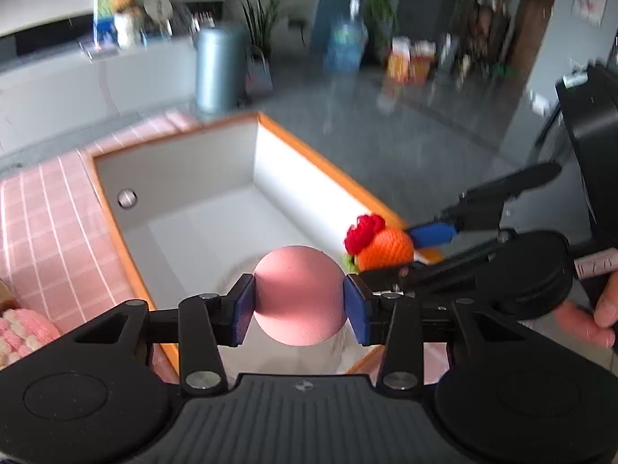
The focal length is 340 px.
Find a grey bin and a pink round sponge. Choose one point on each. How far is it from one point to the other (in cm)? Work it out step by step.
Grey bin: pixel (220, 45), depth ≈ 135.2 cm
Pink round sponge: pixel (300, 295), depth ≈ 13.4 cm
Gap in the image plane ≈ 82.8 cm
Depth gap = 135.2 − 13.4 = 121.8 cm
Total distance = √(gap in the image plane² + depth gap²) = √(82.8² + 121.8²) = 147.3 cm
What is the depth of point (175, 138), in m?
0.34
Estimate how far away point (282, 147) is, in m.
0.39
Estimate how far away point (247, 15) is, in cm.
177.8
